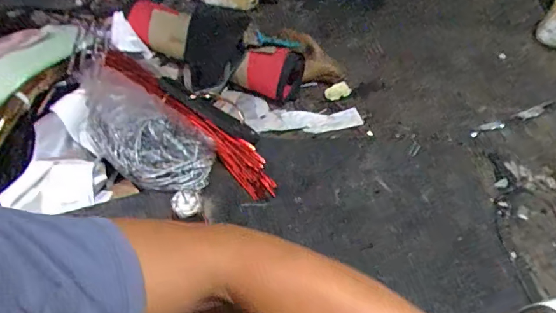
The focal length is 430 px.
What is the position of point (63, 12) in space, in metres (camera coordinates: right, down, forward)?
(-0.694, -0.467, 1.386)

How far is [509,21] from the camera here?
1812 mm

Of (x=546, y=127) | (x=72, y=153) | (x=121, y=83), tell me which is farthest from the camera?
(x=546, y=127)

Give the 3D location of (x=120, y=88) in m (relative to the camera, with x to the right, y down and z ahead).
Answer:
(-0.364, -0.158, 0.989)

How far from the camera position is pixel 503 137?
44.80 inches

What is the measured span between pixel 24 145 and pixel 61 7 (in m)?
0.75

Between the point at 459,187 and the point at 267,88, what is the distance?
547mm

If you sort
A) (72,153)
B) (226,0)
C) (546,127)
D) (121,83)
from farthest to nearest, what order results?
(226,0) > (546,127) > (121,83) > (72,153)

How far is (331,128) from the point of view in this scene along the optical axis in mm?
1104

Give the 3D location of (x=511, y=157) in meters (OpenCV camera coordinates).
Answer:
(0.598, 0.002, 1.094)

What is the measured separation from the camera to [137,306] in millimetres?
256

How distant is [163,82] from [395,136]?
604 millimetres

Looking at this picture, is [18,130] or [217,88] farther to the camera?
[217,88]

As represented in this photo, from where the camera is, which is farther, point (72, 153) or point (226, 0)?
point (226, 0)

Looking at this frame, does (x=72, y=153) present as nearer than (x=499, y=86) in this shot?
Yes

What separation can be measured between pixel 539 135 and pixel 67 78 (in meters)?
1.23

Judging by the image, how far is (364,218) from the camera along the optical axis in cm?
96.1

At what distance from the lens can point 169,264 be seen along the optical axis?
0.29 m

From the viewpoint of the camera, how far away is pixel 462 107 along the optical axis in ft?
4.06

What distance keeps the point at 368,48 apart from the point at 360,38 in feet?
0.14

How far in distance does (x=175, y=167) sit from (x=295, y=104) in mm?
438

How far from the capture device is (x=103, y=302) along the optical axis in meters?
0.24

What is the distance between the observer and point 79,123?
3.052 feet
